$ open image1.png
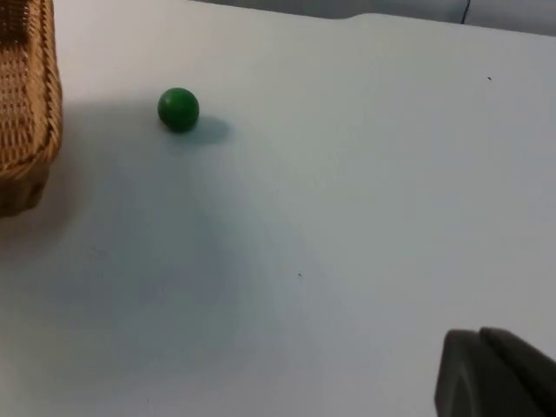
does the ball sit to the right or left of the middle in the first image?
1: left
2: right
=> 1: left
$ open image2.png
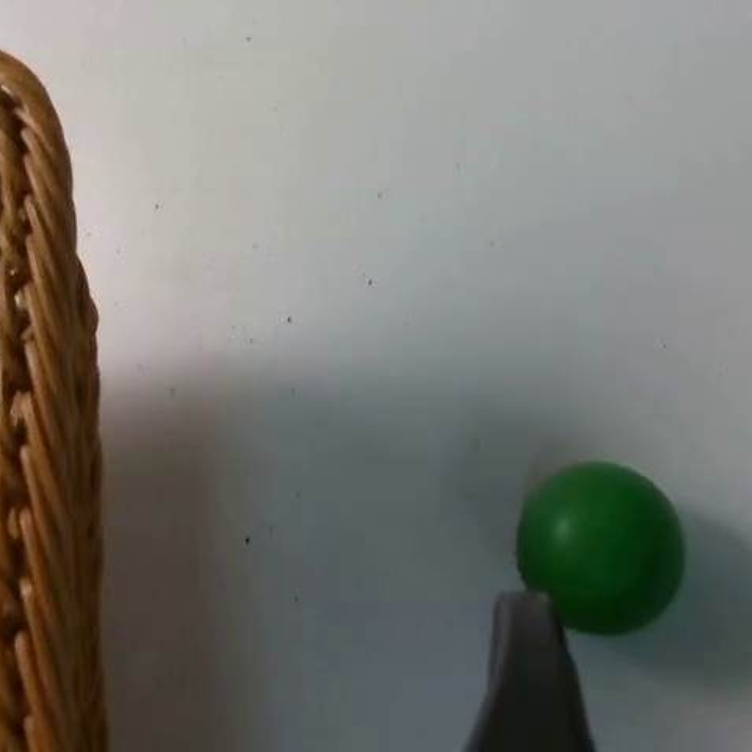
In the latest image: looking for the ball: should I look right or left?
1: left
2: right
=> 2: right
